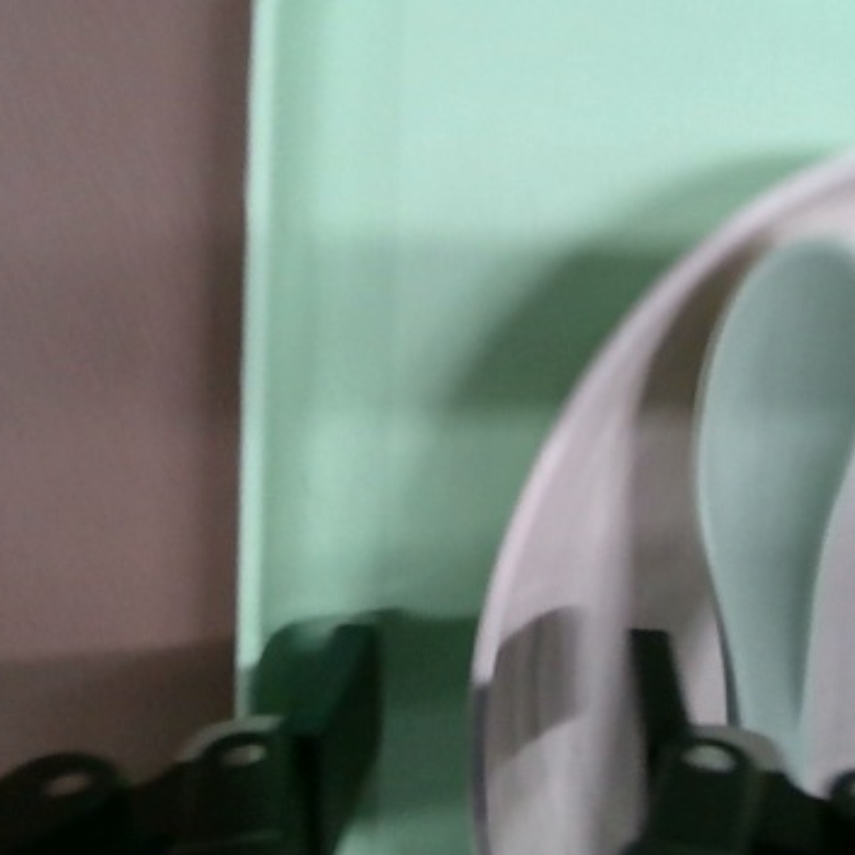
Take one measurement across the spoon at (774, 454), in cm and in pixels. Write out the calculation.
True size ≈ 8.1 cm
Edges: (731, 695), (813, 241)
Size in pixels = √((813 − 731)² + (695 − 241)²) = 461 px
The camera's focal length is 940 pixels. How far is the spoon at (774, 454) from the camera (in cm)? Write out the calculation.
Distance from the camera = focal length × true size / size in pixels = 940 × 8.1 / 461 = 16.5 cm
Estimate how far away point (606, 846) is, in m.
0.16
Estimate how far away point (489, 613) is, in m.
0.14
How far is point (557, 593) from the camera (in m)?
0.15
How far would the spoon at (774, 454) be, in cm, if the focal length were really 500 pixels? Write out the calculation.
Distance from the camera = focal length × true size / size in pixels = 500 × 8.1 / 461 = 8.8 cm
